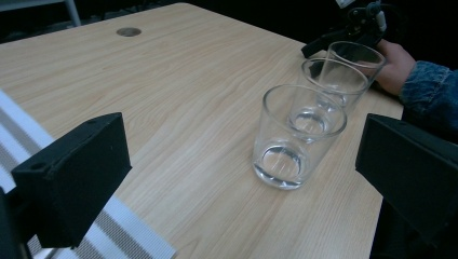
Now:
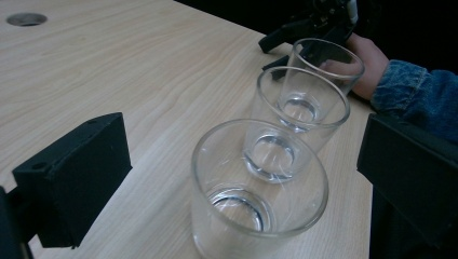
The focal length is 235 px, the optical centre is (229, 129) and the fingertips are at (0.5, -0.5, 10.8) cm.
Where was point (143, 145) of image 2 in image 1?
[212, 116]
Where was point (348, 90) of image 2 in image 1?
[373, 79]
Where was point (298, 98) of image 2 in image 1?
[332, 90]
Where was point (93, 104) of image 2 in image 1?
[179, 86]
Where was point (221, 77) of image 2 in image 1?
[270, 73]
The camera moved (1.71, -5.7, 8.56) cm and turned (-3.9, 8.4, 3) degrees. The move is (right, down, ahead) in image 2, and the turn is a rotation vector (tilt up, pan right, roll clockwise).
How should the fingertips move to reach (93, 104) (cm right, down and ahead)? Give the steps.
Same point in image 1: (179, 86)
Lens distortion: small
Corrected for the turn = (179, 86) rotated by (3.9, -8.4, -3) degrees = (138, 71)
Disparity in x = 138 - 93 = 45 px
Pixels from centre = 138 - 229 = -91 px
Depth = (focal length * move right - pixels from centre * move ahead) / disparity = (235 * 1.71 - (-91) * 8.56) / 45 = (401.85 - (-778.96)) / 45 = 1180.81 / 45 = 26.2 cm
Right of the camera = (x - centre x) * depth / focal length = (93 - 229) * 26.2 / 235 = -15.2 cm
Down from the camera = (y - centre y) * depth / focal length = (104 - 129) * 26.2 / 235 = -2.8 cm
Offset = (right, down, depth) - fingertips = (-15.2, -2.8, 26.2) - (0.5, -0.5, 10.8) = (-15.7, -2.3, 15.4) cm
Would closing now pinch that exact spot? no
